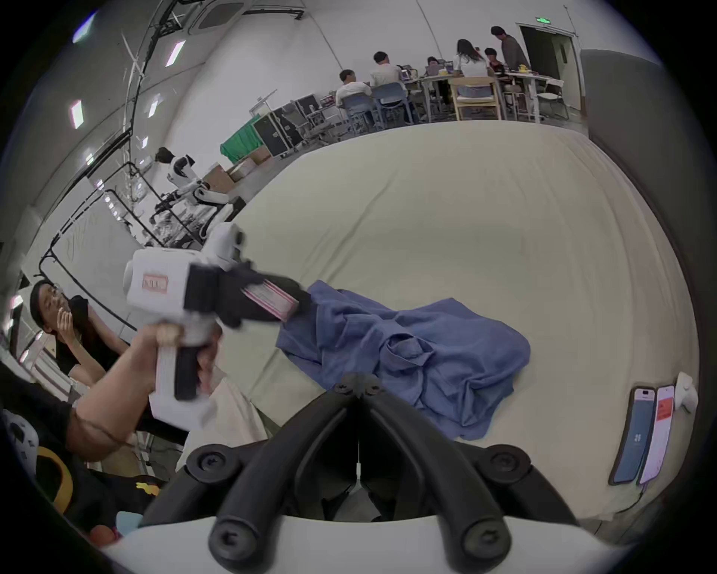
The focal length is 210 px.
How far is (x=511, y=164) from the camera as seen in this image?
0.474 metres

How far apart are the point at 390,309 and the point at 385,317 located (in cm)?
2.7

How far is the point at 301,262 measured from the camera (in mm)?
547

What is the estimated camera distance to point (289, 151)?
4.601 metres

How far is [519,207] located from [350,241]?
1.378 ft

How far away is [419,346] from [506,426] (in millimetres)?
166

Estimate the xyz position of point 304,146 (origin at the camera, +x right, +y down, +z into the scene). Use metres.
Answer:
(-1.460, -3.817, 4.824)

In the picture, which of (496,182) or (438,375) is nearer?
(438,375)

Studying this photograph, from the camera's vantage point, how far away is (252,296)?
17.6 centimetres

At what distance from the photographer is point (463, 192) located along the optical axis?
18.50 inches

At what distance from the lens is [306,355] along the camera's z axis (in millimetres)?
348

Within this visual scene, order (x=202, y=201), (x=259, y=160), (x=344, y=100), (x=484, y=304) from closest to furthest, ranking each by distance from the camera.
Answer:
(x=484, y=304) → (x=202, y=201) → (x=344, y=100) → (x=259, y=160)

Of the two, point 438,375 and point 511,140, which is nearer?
point 438,375

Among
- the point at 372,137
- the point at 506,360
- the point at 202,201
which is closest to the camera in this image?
the point at 506,360

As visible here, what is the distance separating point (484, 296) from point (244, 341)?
1.706 feet

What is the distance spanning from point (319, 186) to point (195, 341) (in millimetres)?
827

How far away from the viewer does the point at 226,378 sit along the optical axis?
0.416m

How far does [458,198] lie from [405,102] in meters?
2.845

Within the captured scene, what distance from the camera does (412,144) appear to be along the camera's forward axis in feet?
2.595

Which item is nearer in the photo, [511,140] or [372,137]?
[511,140]

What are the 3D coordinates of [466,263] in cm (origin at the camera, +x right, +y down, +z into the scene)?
(19.5, -4.3, 35.2)

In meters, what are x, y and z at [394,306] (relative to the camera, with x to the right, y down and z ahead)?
(0.063, 0.032, 0.360)

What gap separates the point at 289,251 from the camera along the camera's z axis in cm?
60.8
